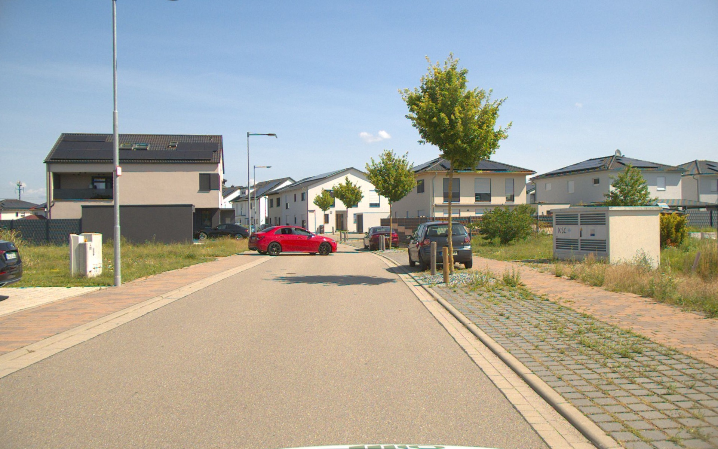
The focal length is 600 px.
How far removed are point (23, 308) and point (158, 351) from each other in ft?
15.1

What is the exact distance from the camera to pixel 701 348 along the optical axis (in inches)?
264

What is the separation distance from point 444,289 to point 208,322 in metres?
5.91

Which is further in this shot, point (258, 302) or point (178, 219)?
point (178, 219)

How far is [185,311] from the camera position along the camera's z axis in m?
10.2

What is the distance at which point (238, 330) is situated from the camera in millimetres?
8542

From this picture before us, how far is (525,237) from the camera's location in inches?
1353

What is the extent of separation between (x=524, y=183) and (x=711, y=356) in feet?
174

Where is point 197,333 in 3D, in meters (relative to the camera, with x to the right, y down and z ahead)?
(-2.27, 1.46, 8.15)

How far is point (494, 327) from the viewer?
8.57 metres

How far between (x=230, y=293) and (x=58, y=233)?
39974mm

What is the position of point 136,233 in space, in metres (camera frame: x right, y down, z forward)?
(-18.10, 0.95, 47.83)

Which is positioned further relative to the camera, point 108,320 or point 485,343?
point 108,320

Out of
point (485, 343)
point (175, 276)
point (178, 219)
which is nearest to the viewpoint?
point (485, 343)

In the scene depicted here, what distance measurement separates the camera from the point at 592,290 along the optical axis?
11989 millimetres

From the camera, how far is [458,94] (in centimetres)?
1514

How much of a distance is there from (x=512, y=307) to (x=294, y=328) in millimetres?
3955

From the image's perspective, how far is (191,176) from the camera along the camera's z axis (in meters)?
51.1

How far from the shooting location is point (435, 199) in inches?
2170

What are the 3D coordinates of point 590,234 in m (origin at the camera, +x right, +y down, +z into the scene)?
(7.32, 0.42, 19.59)

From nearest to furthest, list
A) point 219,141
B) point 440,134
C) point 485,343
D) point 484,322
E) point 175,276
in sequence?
point 485,343
point 484,322
point 440,134
point 175,276
point 219,141

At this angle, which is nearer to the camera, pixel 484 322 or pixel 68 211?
pixel 484 322

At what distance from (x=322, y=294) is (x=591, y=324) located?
6.21 meters
